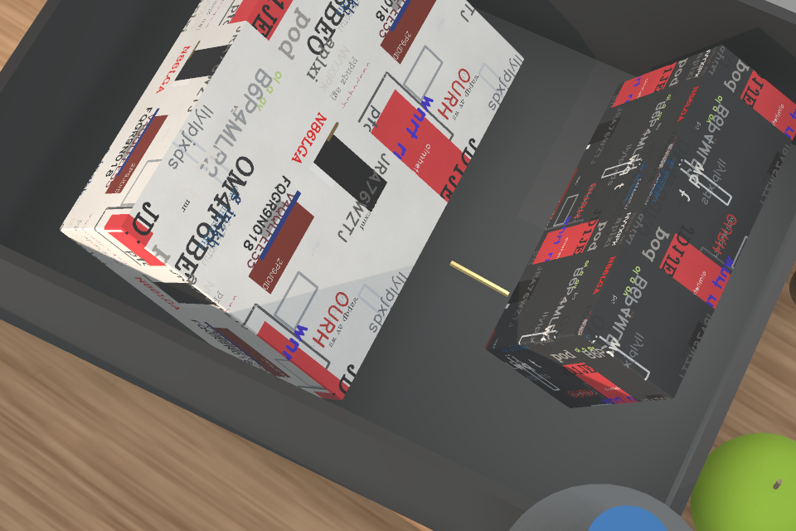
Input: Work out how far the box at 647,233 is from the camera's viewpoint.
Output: 0.869 meters
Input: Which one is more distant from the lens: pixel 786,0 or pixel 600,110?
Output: pixel 786,0
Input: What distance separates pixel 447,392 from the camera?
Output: 0.952 meters
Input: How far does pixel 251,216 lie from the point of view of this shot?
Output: 0.868 meters
